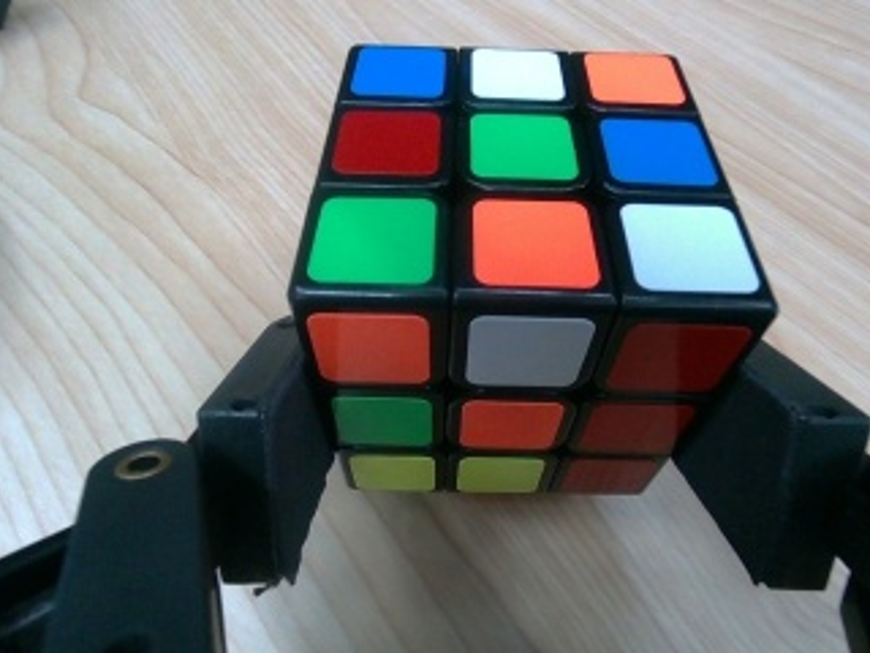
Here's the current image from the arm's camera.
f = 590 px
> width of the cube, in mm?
~51 mm
